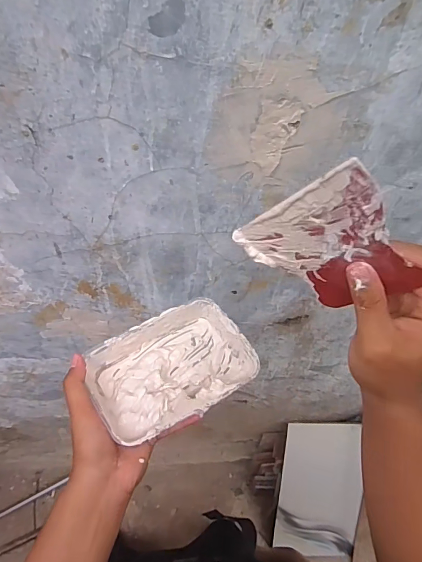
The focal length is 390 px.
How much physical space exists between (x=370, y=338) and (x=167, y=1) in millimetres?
277

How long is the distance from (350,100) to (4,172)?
0.33 m

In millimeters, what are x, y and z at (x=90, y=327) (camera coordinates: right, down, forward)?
(-197, 76, 638)

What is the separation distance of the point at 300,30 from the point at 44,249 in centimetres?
35.8

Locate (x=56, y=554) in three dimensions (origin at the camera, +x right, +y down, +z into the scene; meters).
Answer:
(-0.135, 0.240, 0.338)

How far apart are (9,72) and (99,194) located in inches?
5.31

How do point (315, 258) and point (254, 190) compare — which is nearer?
point (315, 258)

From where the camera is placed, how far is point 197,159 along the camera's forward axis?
15.31 inches

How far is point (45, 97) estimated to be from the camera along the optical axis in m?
0.33

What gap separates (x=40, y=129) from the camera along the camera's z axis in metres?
0.35

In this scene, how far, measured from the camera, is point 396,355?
277mm

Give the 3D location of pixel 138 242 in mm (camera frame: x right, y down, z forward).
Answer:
(-89, -47, 483)

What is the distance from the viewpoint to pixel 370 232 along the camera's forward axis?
0.26m

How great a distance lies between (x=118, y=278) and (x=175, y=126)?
246 millimetres

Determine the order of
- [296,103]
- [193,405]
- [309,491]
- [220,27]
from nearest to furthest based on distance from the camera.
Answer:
[220,27]
[296,103]
[193,405]
[309,491]

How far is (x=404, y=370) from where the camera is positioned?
28.3 cm

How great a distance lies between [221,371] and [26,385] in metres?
0.55

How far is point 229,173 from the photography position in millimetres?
408

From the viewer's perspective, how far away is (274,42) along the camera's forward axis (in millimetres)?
305

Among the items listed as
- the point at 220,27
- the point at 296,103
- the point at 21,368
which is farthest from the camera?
the point at 21,368

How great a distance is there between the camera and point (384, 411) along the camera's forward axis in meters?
0.31

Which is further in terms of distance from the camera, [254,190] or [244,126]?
[254,190]

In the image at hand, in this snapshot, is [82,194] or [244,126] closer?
[244,126]
